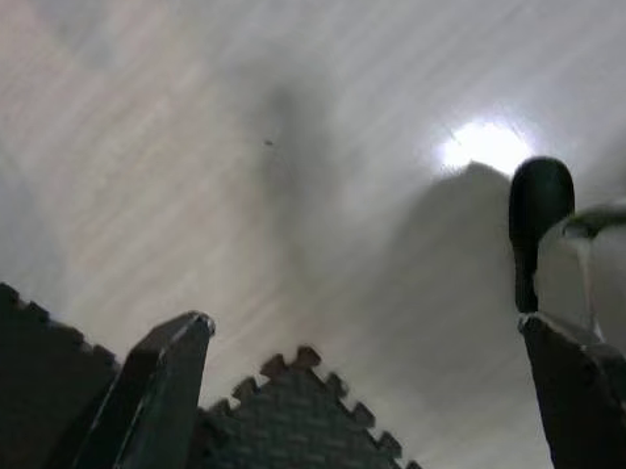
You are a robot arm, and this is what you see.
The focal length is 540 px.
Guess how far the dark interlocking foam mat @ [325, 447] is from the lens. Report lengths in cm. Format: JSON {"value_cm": 66.6}
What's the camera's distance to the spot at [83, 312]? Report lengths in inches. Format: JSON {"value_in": 28.7}
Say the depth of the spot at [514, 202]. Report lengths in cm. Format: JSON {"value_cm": 58.4}
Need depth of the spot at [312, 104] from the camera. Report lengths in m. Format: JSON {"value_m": 0.620}
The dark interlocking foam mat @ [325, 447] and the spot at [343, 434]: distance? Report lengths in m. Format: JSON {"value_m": 0.029}
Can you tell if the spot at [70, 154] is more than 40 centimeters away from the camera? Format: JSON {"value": true}
